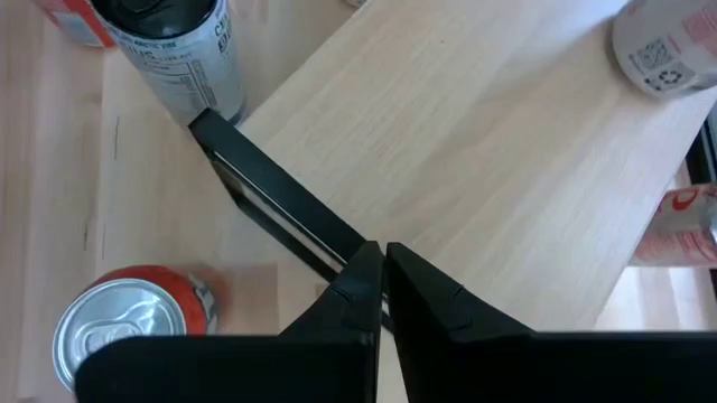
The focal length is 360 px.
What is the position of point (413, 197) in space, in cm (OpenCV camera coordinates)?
(2.7, 0.0, 17.5)

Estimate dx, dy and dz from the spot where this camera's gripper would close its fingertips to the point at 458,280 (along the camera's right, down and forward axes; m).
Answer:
(0.038, 0.021, 0.064)

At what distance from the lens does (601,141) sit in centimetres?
20.3

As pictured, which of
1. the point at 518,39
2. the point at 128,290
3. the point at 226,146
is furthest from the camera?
the point at 518,39

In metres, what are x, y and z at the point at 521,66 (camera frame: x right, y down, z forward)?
(0.091, -0.073, 0.201)

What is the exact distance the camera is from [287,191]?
0.130m

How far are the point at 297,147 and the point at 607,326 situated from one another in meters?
0.355

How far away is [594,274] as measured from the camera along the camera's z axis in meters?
0.188

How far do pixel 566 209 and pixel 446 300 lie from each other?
0.154m

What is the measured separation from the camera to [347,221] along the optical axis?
16.7cm

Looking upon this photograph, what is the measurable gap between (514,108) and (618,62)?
7.3 cm

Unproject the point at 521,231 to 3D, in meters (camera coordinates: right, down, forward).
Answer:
(0.083, 0.017, 0.184)

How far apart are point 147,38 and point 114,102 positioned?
0.174 meters

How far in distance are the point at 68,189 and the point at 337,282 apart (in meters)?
0.294

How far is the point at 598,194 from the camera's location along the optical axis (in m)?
0.197

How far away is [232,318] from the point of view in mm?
284

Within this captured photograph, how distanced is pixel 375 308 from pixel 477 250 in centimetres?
12.3

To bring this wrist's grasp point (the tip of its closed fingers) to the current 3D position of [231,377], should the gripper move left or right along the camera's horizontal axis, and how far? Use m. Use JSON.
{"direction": "left", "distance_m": 0.023}

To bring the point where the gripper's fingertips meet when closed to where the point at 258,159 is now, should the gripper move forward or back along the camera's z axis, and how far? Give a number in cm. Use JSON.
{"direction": "forward", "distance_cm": 2.1}

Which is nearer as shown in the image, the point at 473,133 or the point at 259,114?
the point at 259,114

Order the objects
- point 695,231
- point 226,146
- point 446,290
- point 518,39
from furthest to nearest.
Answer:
point 695,231 > point 518,39 > point 226,146 > point 446,290

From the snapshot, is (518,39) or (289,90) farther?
(518,39)

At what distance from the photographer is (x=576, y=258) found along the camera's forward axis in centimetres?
18.7

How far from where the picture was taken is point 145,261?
0.278m

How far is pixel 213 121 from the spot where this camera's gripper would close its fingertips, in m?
0.079

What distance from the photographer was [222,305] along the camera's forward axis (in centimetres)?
28.4

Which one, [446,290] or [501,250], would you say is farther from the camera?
[501,250]
